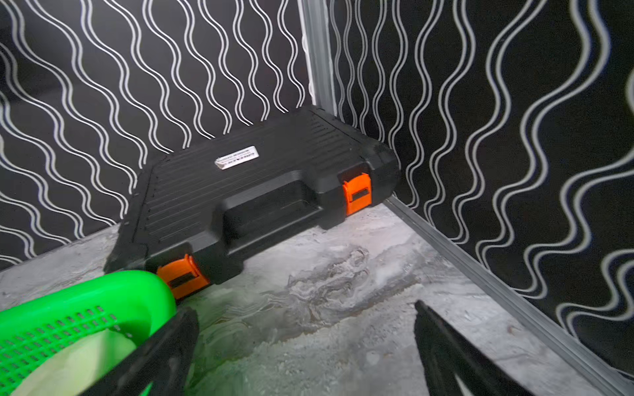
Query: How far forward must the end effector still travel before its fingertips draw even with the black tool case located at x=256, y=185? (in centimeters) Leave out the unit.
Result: 20.8
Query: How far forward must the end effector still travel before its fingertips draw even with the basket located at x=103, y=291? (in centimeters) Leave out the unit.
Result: 6.9
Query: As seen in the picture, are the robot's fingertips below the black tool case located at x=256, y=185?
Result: yes
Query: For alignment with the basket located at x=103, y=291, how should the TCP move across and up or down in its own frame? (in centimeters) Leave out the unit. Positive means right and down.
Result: [-17.4, 6.4]
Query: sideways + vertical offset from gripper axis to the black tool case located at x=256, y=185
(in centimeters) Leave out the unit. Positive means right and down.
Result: [-7.1, 3.6]
